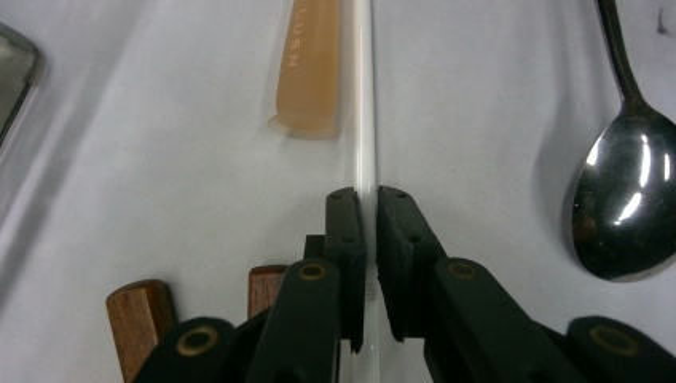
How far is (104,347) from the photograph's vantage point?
109 millimetres

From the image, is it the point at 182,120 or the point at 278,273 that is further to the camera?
the point at 182,120

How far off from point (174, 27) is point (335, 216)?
95 millimetres

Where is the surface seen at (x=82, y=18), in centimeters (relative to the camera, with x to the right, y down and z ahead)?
(-9.3, -6.3, 12.5)

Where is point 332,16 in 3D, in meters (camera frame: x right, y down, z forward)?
(-0.002, -0.056, 0.111)

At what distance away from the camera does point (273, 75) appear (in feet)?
0.391

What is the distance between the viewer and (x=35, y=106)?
4.75 inches

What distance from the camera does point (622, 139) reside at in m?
0.097

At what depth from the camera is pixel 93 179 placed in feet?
0.383

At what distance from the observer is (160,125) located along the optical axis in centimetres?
11.8

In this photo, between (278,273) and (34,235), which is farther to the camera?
(34,235)

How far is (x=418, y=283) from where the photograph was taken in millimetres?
70

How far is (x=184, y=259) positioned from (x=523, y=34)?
137 millimetres

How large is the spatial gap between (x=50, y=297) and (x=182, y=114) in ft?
0.242

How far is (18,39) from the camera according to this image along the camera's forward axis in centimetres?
11.4

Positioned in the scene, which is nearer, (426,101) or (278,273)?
(278,273)

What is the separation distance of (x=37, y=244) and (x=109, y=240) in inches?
0.96

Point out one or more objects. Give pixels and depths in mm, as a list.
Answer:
- steel spoon (630, 200): 97 mm
- chopstick (365, 120): 114 mm
- amber translucent plastic handle (310, 72): 105 mm
- bench (160, 160): 117 mm
